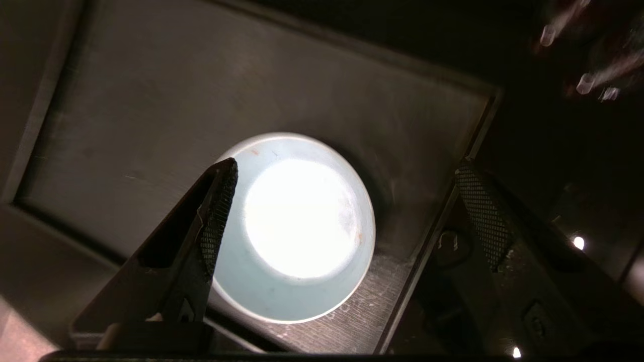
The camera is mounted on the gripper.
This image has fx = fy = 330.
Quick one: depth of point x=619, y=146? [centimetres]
It's about 22 cm away.
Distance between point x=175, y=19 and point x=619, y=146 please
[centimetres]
roughly 36 cm
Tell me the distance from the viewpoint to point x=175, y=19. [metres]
I'd estimate 0.29 m.
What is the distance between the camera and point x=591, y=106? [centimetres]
Looks like 22 cm.
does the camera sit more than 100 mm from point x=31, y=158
yes
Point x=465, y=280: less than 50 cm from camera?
yes
